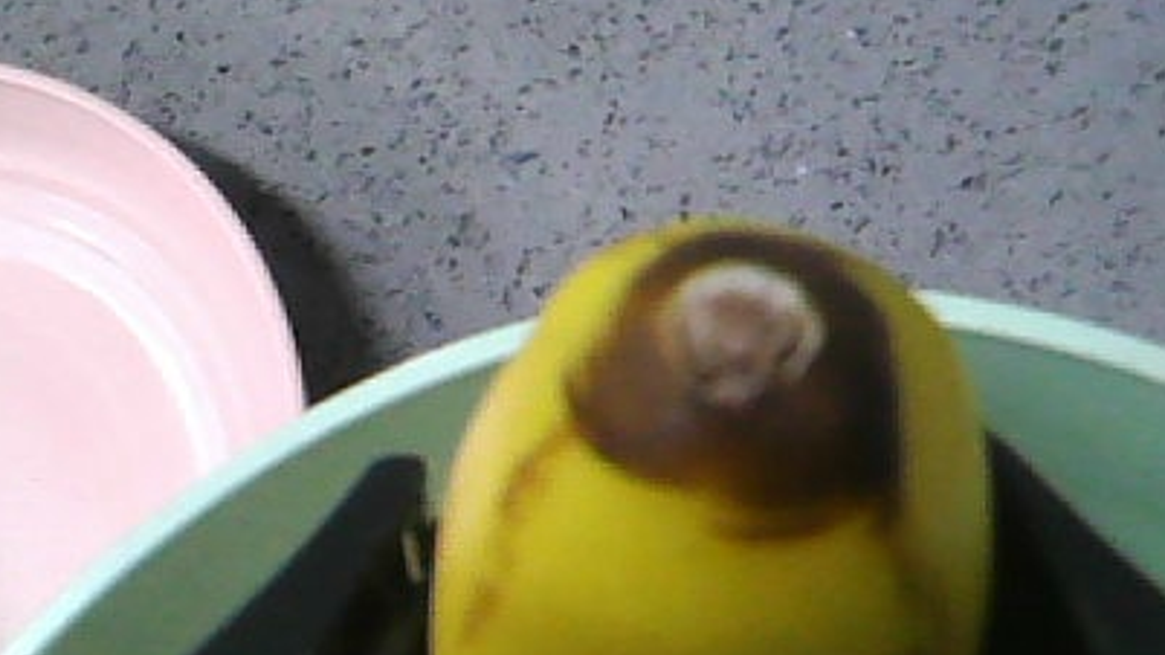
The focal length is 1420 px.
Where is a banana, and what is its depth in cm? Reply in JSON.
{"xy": [714, 555], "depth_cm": 7.7}
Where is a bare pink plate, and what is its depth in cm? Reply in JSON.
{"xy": [18, 323], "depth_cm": 27.0}
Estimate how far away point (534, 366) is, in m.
0.09
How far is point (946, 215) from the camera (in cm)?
25.8
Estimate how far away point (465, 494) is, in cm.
8.7
